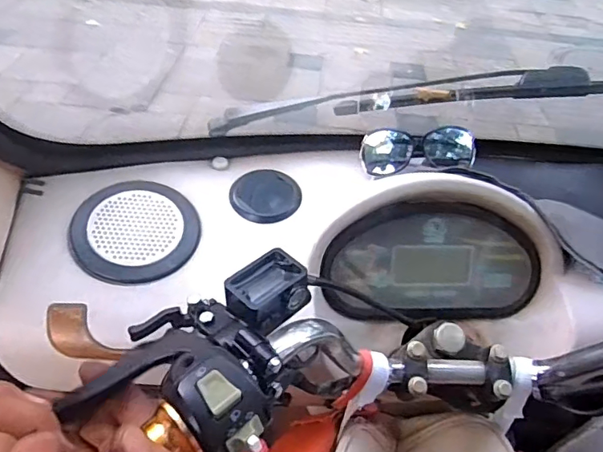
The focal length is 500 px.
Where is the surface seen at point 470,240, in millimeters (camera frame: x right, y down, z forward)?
(188, 16, 549)

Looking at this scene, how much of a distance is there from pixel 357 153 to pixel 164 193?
9.27 inches

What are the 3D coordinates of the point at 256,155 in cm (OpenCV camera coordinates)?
(-5.5, -8.7, 61.9)

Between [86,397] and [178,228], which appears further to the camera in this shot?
[178,228]

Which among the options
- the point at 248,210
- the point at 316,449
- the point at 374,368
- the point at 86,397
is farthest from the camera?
the point at 248,210

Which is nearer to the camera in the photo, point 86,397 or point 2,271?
point 86,397

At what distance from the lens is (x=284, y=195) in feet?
1.925

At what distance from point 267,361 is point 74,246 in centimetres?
28.3

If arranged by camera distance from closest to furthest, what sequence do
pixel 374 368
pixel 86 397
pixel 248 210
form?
pixel 86 397
pixel 374 368
pixel 248 210

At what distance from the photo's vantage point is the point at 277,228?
0.561 metres

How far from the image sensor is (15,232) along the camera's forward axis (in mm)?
512

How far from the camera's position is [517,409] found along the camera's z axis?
490mm

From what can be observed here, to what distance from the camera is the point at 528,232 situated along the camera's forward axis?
53.0cm

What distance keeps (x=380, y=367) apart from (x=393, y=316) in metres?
0.098

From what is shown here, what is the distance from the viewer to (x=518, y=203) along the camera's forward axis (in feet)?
1.710

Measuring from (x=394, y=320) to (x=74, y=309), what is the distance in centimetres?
32.3

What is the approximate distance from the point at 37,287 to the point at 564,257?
540 mm

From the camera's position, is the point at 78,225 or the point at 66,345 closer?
the point at 66,345

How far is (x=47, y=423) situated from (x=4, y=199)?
32.2 cm

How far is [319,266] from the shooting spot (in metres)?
0.528

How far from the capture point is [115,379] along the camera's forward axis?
35.2 cm

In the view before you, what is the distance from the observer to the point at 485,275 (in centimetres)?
55.5

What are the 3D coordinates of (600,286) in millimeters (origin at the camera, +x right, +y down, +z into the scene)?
(331, 67, 536)
